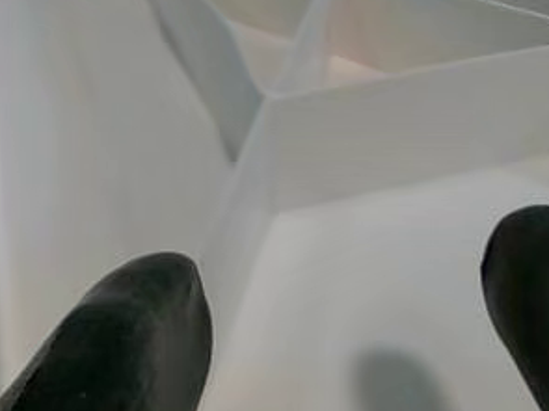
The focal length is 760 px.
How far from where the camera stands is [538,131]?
0.20 m

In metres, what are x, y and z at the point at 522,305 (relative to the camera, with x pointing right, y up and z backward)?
(0.031, -0.013, -0.094)

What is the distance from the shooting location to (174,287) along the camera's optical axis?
8.9 cm

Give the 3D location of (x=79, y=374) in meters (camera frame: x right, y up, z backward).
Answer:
(-0.018, -0.015, -0.069)

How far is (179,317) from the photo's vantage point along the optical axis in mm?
88

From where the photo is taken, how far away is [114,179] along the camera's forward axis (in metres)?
0.19

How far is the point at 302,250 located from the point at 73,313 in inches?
3.73

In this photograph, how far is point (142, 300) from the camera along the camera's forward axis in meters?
0.08

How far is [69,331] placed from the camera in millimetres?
75

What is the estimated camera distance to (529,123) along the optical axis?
198 millimetres

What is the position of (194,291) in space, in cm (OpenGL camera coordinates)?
(-1.0, -1.1, -9.6)

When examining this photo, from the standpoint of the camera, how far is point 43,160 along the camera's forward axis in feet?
0.63

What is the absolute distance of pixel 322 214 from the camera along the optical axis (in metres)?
0.18
